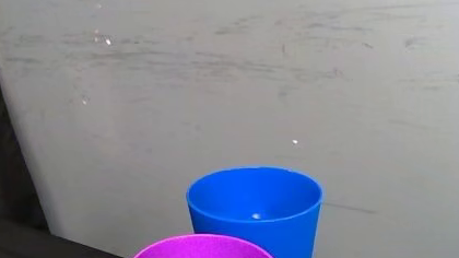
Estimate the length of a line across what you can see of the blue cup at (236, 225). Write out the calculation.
Physical size ≈ 5.7 cm
Endpoints: (191, 218), (314, 238)
Size in pixels = √((314 − 191)² + (238 − 218)²) = 125 px
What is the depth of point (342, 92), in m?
0.54
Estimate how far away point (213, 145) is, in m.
0.68
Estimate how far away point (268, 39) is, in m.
0.57
